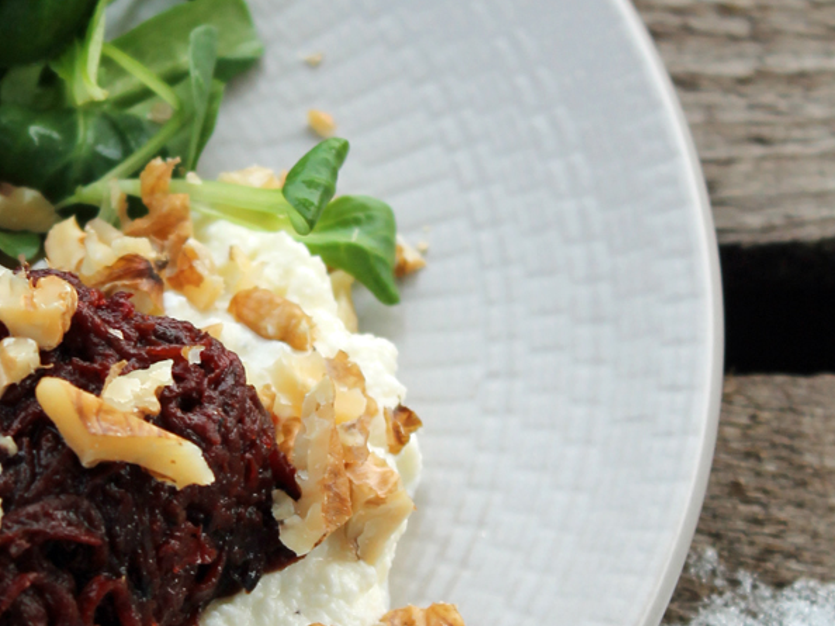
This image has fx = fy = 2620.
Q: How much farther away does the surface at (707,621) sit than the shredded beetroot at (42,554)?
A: 75 millimeters
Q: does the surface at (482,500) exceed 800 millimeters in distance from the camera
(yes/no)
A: no
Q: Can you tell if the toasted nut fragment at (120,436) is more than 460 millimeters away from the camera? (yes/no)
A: no
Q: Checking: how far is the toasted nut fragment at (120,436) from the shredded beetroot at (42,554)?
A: 19 millimeters
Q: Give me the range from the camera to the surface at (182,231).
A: 413 millimeters
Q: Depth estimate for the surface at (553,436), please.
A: 412 millimeters
